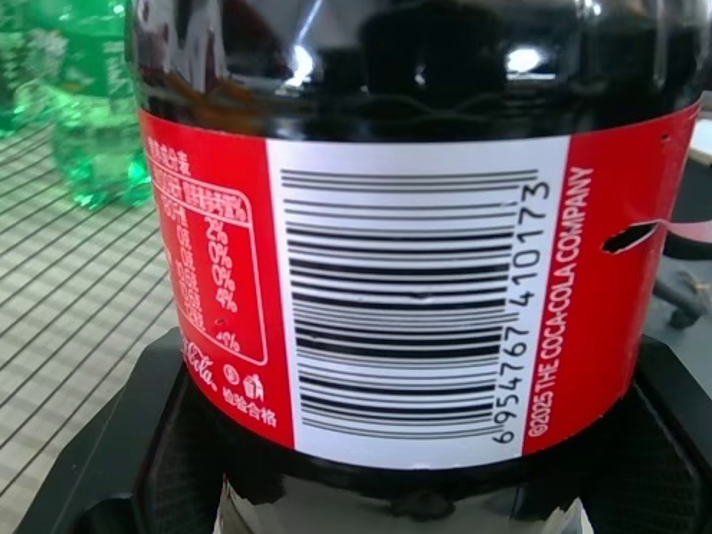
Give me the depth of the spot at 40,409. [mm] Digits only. 222
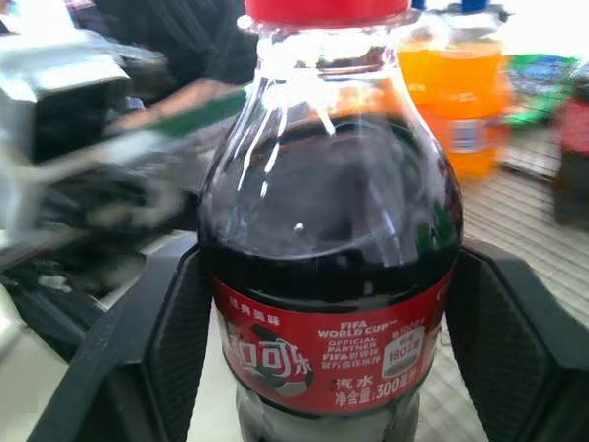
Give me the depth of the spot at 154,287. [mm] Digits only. 69
